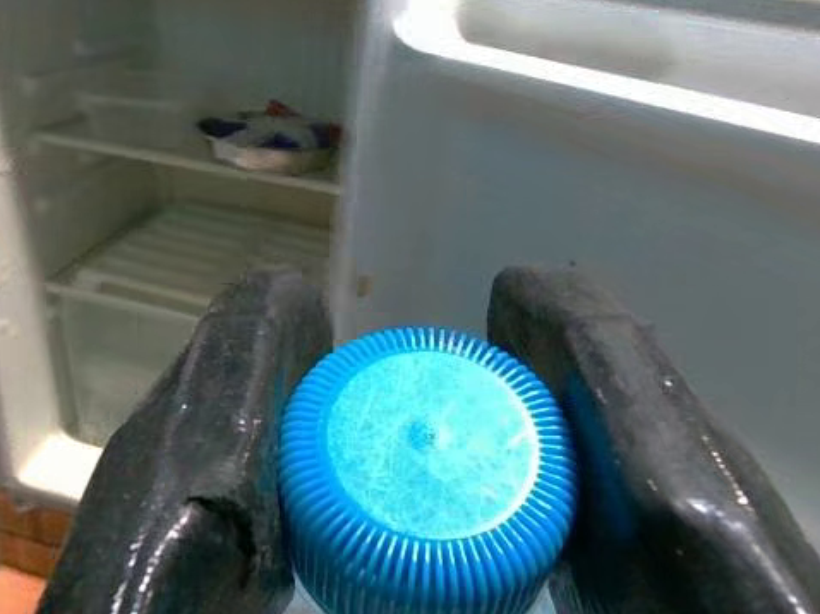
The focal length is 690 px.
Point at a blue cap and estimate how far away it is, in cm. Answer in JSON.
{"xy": [426, 479], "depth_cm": 6.6}
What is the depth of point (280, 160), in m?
0.669
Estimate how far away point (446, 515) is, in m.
0.064
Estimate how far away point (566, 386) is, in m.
0.074
